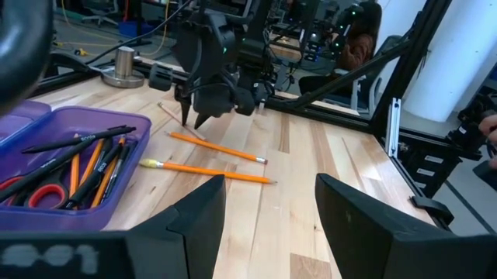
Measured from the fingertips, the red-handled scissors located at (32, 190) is 297 millimeters away.
